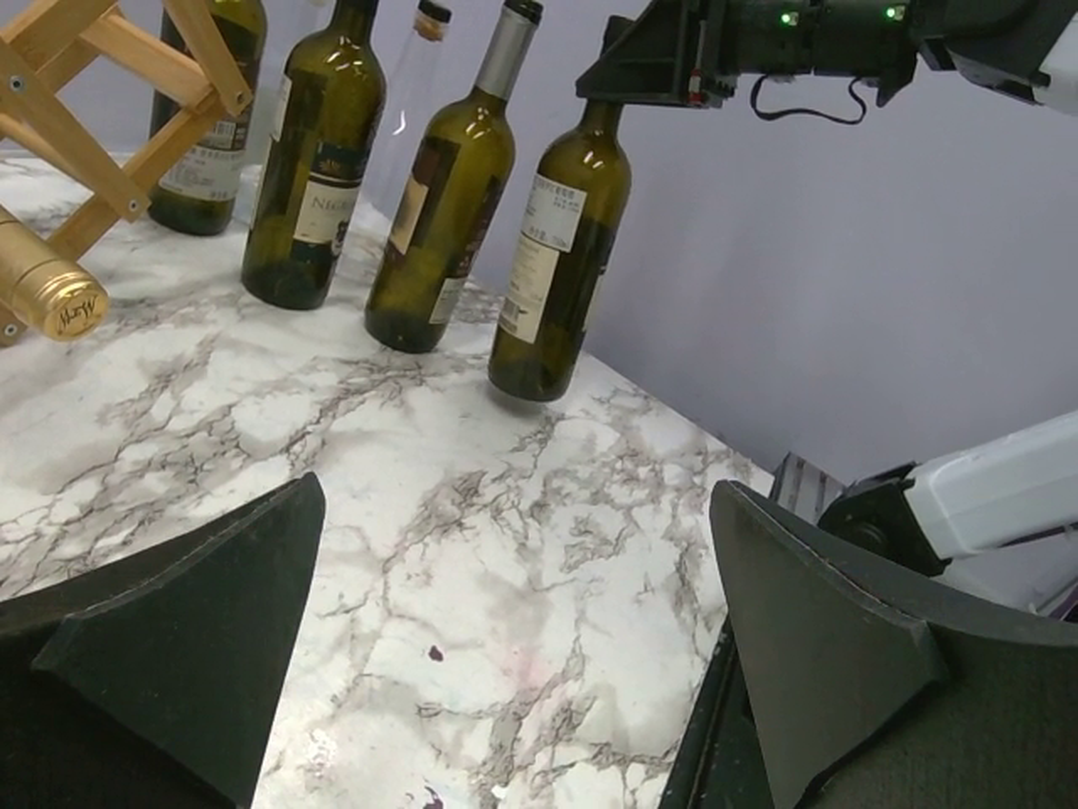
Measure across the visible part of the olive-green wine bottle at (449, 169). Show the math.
Actual span ~ 7.1 cm
Opposite edges: (417, 156), (502, 190)
Span in pixels = sqrt((502 - 417)**2 + (190 - 156)**2) = 92 px
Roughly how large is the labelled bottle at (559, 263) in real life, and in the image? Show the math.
Actual span ~ 23.6 cm
Opposite edges: (521, 399), (605, 104)
Span in pixels = sqrt((605 - 521)**2 + (399 - 104)**2) = 307 px
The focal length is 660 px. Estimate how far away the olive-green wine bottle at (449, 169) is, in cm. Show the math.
Depth = focal length * actual span / span in pixels = 660 * 7.1 / 92 = 50.9 cm
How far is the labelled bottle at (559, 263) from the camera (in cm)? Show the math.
Depth = focal length * actual span / span in pixels = 660 * 23.6 / 307 = 50.7 cm
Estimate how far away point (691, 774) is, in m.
0.37
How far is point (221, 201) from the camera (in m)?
0.59
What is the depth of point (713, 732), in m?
0.40
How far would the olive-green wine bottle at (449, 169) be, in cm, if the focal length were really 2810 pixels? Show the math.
Depth = focal length * actual span / span in pixels = 2810 * 7.1 / 92 = 216.9 cm
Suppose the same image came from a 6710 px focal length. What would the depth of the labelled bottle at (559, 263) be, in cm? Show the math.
Depth = focal length * actual span / span in pixels = 6710 * 23.6 / 307 = 515.8 cm
